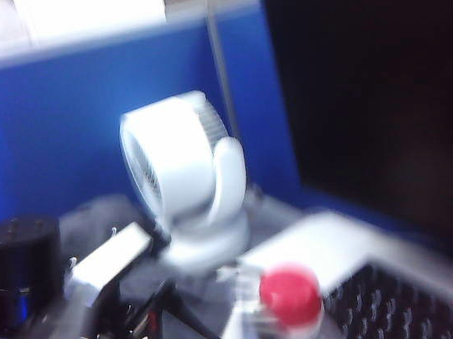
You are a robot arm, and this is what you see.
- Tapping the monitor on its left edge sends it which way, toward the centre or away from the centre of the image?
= away from the centre
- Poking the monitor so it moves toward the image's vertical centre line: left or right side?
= right
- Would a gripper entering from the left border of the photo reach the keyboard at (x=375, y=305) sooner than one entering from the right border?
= no
